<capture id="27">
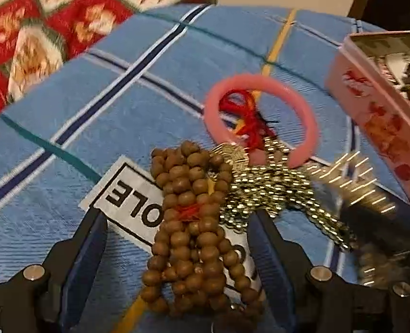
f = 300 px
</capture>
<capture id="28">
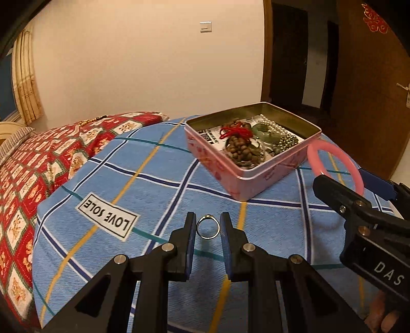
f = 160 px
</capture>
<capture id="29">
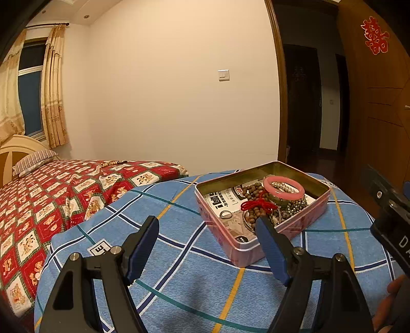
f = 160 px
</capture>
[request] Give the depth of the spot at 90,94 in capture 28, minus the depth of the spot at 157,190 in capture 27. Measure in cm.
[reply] 107 cm
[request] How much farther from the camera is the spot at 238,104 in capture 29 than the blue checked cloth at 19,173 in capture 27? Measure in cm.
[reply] 103 cm
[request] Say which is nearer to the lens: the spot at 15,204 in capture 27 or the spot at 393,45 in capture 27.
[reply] the spot at 15,204 in capture 27
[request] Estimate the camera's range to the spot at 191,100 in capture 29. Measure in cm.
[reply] 124 cm
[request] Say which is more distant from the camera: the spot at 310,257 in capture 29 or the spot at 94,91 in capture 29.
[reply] the spot at 94,91 in capture 29
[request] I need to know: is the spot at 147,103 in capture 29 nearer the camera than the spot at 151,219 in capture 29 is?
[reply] nope
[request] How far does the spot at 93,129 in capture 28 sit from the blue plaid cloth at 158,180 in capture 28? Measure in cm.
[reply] 35 cm
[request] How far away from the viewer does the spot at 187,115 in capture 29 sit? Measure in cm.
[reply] 131 cm
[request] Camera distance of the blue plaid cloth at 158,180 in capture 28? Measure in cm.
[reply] 21 cm
